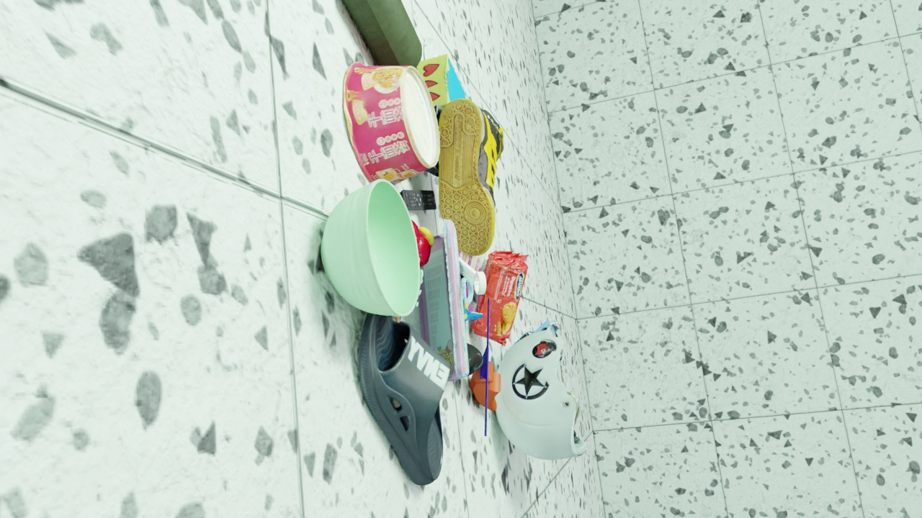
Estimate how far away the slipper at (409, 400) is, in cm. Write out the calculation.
Edge pixels: (368, 314), (428, 484)
Actual size parallel to the image plane ≈ 22.0 cm
Size in pixels = √((428 − 368)² + (484 − 314)²) = 180 px
Focal length ≈ 660 px
Depth = focal length × actual size / size in pixels = 660 × 22.0 / 180 = 80.7 cm
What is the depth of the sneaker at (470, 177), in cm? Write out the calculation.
Edge pixels: (470, 100), (467, 255)
Actual size parallel to the image plane ≈ 24.6 cm
Size in pixels = √((470 − 467)² + (255 − 100)²) = 155 px
Depth = focal length × actual size / size in pixels = 660 × 24.6 / 155 = 104.7 cm
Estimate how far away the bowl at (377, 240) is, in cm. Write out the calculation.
Edge pixels: (379, 179), (379, 315)
Actual size parallel to the image plane ≈ 14.9 cm
Size in pixels = 315 − 179 = 136 px
Depth = focal length × actual size / size in pixels = 660 × 14.9 / 136 = 72.3 cm
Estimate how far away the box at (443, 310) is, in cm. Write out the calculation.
Edge pixels: (444, 219), (458, 380)
Actual size parallel to the image plane ≈ 22.5 cm
Size in pixels = √((458 − 444)² + (380 − 219)²) = 162 px
Depth = focal length × actual size / size in pixels = 660 × 22.5 / 162 = 91.7 cm
